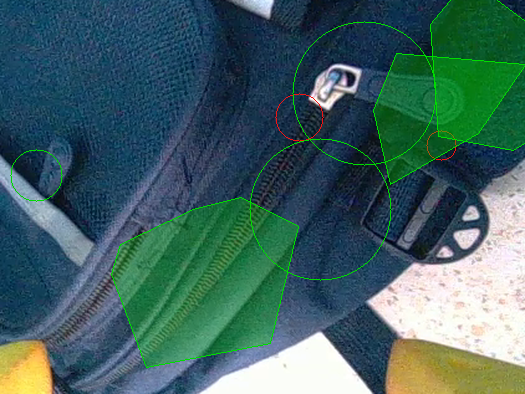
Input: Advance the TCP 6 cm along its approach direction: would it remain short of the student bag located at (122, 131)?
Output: yes
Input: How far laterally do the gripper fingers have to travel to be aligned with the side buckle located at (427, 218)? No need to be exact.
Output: right by 7 cm
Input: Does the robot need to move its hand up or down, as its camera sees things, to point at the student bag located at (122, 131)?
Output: up
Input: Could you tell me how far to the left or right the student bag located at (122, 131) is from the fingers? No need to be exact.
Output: left by 3 cm
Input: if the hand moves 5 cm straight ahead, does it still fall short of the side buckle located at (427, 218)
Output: yes
